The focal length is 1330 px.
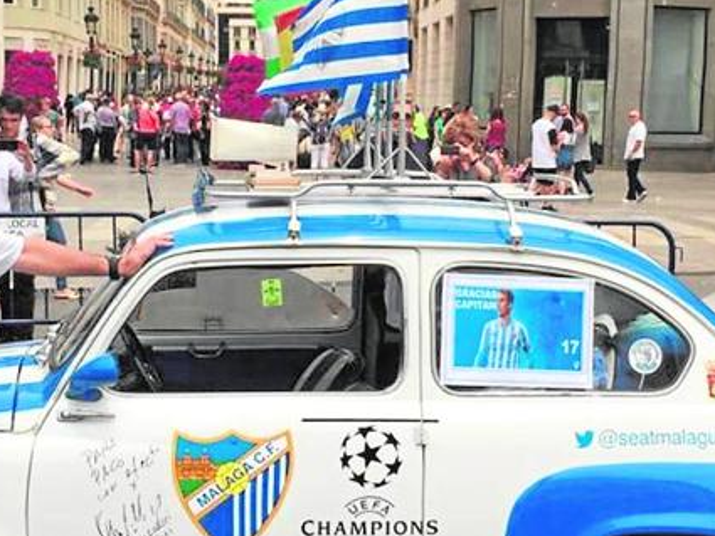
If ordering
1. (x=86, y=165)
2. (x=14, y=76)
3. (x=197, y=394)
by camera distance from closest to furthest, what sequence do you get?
(x=197, y=394), (x=86, y=165), (x=14, y=76)

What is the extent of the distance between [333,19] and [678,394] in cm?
549

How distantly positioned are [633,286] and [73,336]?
6.13ft

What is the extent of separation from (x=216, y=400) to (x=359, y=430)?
46 cm

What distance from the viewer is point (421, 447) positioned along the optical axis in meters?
4.20

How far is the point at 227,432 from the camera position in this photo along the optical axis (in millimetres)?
4108

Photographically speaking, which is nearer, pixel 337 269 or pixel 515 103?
pixel 337 269

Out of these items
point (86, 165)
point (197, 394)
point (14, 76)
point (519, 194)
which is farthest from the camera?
point (14, 76)

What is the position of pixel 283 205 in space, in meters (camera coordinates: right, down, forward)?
(-0.27, -0.22, 4.75)

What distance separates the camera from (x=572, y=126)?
2339 cm

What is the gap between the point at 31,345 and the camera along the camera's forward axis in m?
4.90

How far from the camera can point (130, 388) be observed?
4.31 m

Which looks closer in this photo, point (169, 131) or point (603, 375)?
point (603, 375)

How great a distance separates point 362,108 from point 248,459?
19.9ft

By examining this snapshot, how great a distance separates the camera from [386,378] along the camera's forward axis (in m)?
4.37

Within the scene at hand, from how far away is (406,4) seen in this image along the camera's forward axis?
9339 mm

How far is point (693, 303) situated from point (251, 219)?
150cm

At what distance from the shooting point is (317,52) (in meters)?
9.48

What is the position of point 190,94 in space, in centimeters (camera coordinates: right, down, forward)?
(-477, -495, 3769)

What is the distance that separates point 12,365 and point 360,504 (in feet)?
4.38

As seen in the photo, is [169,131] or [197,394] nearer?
[197,394]

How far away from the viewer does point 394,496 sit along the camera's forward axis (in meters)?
4.18

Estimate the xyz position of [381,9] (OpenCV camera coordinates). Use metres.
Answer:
(0.15, -1.74, 8.92)
